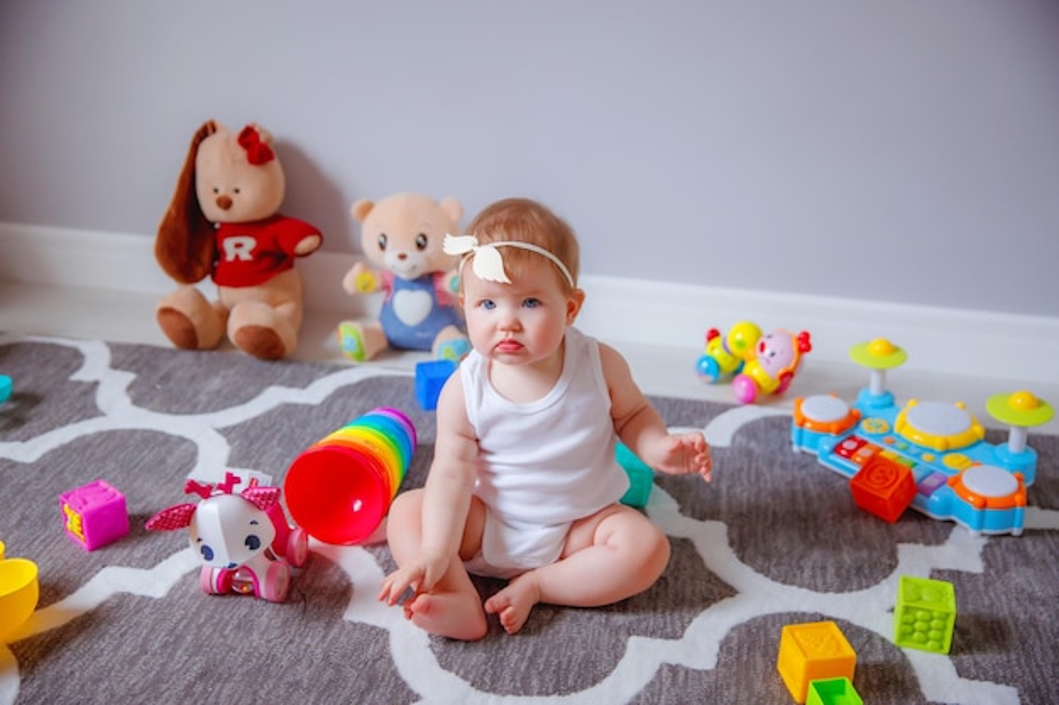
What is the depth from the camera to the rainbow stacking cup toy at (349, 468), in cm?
143.8
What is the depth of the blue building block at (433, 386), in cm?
175.7
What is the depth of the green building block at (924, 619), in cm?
123.4
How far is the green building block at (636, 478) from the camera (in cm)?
150.8
